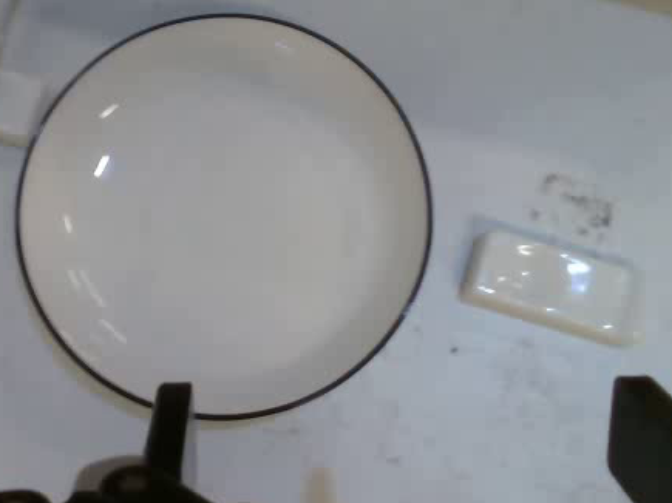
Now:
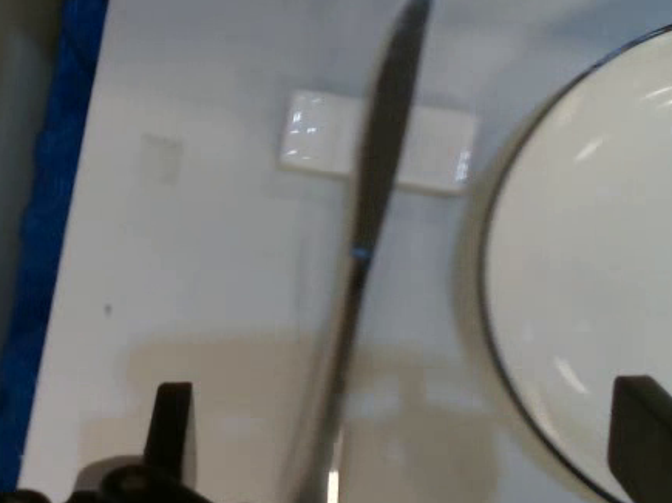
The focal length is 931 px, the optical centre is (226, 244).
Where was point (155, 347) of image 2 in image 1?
out of view
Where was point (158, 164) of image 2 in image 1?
out of view
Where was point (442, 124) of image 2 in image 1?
[17, 86]
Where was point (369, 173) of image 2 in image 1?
out of view
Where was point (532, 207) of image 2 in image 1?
[71, 152]
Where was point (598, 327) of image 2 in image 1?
[118, 254]
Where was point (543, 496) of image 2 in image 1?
[63, 391]
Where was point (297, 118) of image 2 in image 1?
out of view
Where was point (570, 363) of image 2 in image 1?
[92, 279]
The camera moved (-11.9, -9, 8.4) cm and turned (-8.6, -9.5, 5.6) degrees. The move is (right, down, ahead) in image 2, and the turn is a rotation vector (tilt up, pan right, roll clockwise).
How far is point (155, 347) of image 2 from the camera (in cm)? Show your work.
Match in image 1: out of view, so can't triangulate
Depth by eye ≈ 39.7 cm
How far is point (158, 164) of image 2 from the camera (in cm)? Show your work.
Match in image 1: out of view, so can't triangulate
Depth by eye ≈ 39.9 cm
